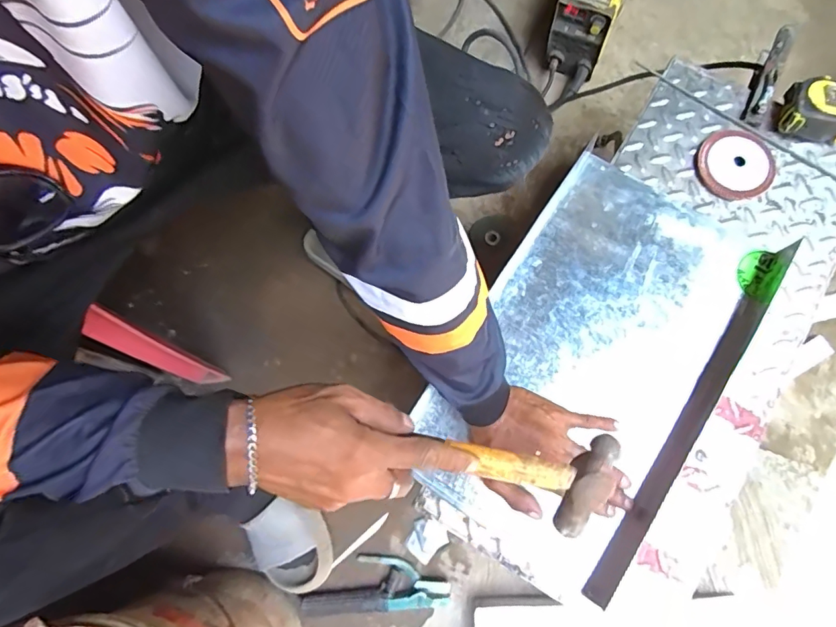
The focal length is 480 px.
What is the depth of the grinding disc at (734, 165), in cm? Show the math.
Edges: (693, 165), (775, 165)
Real size ≈ 10.2 cm
Size in the image = 775 − 693 = 82 px
Depth = focal length × real size / size in the image = 480 × 10.2 / 82 = 59.7 cm
